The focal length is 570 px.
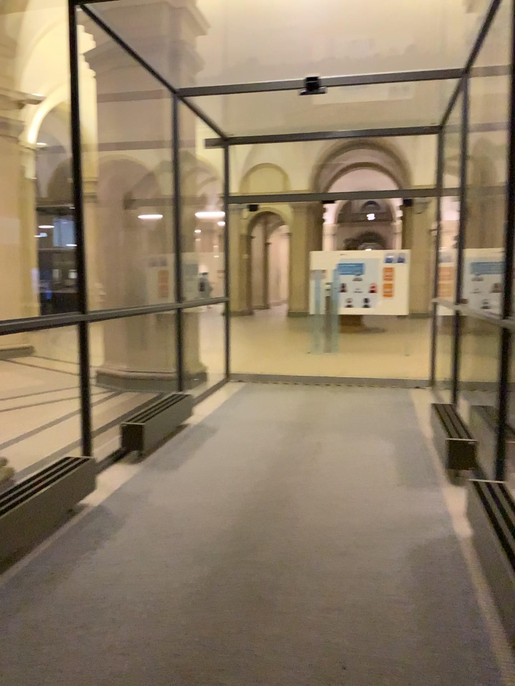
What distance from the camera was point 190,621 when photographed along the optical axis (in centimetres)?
230

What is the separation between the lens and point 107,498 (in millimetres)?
3582

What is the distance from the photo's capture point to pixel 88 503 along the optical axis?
350cm

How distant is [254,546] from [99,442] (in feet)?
6.98

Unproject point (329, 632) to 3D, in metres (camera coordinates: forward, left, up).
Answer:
(2.23, -0.29, -1.16)

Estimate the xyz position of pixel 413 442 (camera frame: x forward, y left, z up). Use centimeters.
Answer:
(468, -128, -87)

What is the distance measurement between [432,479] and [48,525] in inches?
95.6

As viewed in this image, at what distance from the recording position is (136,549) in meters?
2.92

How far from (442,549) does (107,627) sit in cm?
166

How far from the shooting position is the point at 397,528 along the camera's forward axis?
316 centimetres

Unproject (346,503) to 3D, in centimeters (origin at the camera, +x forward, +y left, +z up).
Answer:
(350, -55, -103)

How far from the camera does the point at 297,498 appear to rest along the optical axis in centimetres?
359

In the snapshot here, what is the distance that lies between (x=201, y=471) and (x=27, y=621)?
1.89m

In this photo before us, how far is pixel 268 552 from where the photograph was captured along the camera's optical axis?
2.88m

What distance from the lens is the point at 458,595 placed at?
2.49m

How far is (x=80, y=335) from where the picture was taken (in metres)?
3.82
